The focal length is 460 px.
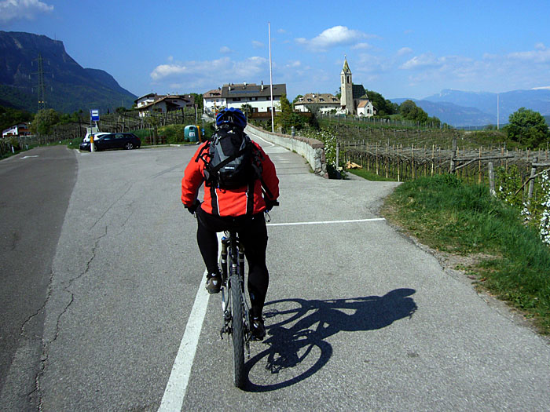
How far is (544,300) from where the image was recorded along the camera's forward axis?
175 inches

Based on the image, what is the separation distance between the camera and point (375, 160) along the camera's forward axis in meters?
48.3

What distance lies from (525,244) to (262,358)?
422cm

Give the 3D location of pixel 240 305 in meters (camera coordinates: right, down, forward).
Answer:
(-0.23, 0.68, 3.15)

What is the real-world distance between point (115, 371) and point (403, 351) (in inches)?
86.6

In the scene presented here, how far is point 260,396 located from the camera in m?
3.06

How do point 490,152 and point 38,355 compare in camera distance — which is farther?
point 490,152

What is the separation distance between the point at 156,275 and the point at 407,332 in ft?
10.1

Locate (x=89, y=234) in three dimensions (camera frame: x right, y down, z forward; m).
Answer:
(-3.16, 0.48, 7.90)

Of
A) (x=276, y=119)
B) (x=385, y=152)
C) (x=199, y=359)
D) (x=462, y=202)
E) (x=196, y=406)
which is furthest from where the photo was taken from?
(x=276, y=119)

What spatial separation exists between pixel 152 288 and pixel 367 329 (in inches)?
96.2

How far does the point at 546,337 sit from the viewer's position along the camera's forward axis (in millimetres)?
3842

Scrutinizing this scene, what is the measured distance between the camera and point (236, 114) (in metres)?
3.48

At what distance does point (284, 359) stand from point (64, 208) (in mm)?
8399

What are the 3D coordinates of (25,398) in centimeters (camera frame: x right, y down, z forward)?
(-167, 129, 312)

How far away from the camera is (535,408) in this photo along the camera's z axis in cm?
289

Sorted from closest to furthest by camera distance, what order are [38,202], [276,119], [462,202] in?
[462,202] → [38,202] → [276,119]

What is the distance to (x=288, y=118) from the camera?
6775 centimetres

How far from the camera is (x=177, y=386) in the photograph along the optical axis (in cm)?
319

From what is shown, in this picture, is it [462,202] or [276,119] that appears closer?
[462,202]

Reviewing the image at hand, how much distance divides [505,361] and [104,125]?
6299cm

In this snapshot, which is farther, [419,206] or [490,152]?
[490,152]

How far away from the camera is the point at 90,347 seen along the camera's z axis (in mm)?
3814
